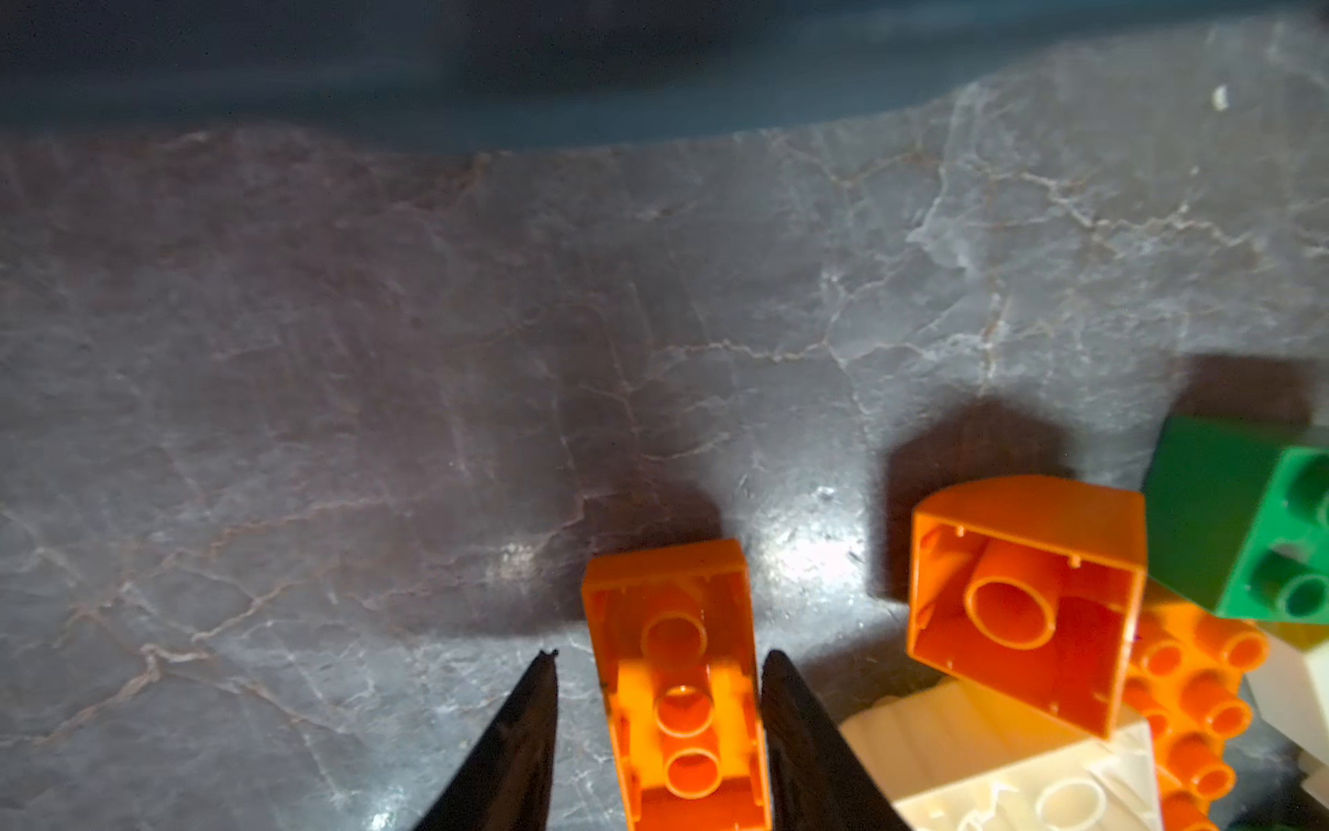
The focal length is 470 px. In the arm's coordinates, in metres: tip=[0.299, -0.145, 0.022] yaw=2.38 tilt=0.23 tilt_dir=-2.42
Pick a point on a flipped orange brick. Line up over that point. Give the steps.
Flipped orange brick: at (680, 690)
Going straight down, the gripper lands at: (659, 675)
Error right in the image ≈ 0.003 m
Error up in the image ≈ 0.003 m
Image right, in the arm's axes = (cos(yaw), sin(yaw)) = (cos(2.38), sin(2.38)) = (-0.724, 0.690)
Image up, in the arm's axes = (-sin(yaw), cos(yaw)) = (-0.690, -0.724)
Move = error right · image right + error up · image up = 0.003 · (-0.724, 0.690) + 0.003 · (-0.690, -0.724) = (-0.004, 0.000) m
New position = tip + move = (0.299, -0.145) + (-0.004, 0.000) = (0.295, -0.145) m
Distance to move = √((-0.004)² + 0.000²) = 0.004 m
Lined up before the move (within 0.02 m)? 0.004 < 0.02, so yes
